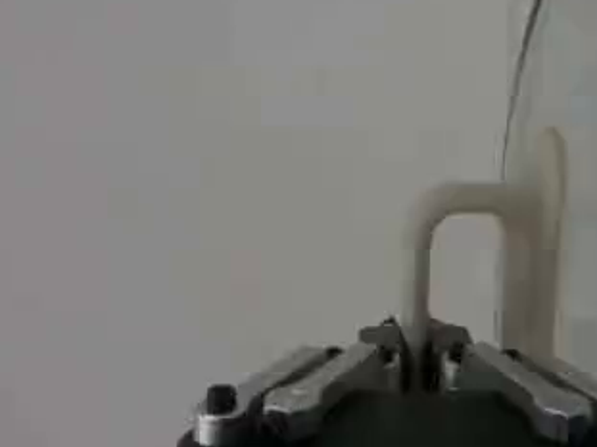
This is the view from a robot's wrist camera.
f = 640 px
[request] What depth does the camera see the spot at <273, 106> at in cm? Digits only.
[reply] 53.8
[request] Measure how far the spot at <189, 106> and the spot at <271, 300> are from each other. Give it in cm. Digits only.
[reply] 18.7
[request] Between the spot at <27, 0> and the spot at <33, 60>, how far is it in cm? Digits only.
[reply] 4.8
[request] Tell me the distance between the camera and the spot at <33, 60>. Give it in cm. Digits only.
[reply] 54.7
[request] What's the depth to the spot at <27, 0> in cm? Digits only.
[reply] 53.3
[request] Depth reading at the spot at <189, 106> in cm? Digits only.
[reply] 54.5
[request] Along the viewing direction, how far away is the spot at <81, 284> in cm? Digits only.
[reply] 60.3
